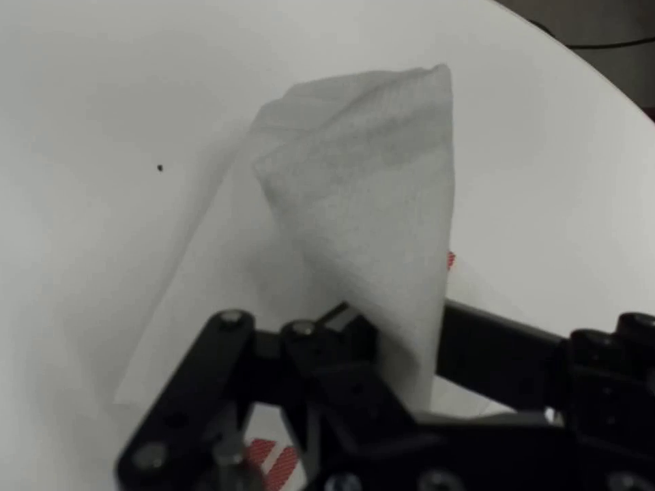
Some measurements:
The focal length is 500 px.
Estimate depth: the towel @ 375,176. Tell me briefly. Somewhere near 13.3 cm.
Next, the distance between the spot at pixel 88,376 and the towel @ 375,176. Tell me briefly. It's about 15.5 cm.
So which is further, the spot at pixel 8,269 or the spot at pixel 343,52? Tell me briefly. The spot at pixel 343,52, it's more distant.
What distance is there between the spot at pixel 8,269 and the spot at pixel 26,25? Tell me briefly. approx 9.8 cm
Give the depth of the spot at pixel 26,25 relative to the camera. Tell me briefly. Looks like 19.7 cm.
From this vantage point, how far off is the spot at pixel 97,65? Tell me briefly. Somewhere near 20.6 cm.
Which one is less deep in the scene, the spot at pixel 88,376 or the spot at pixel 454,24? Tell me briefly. It's the spot at pixel 88,376.
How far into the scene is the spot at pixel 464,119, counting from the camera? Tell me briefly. It's roughly 25.7 cm from the lens.
